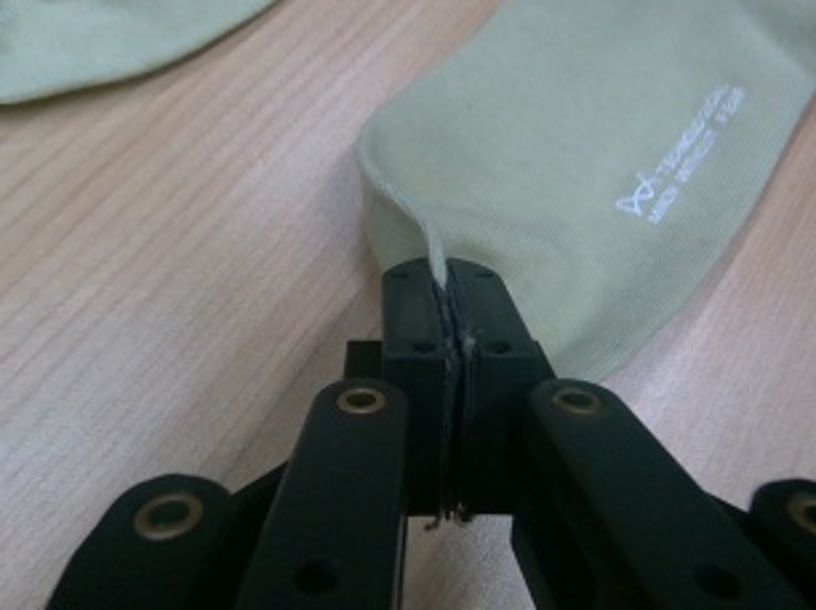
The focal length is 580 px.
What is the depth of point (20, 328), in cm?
11.4
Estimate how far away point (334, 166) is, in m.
0.131
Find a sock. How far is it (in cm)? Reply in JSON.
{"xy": [566, 161], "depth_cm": 12.1}
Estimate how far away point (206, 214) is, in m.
0.125
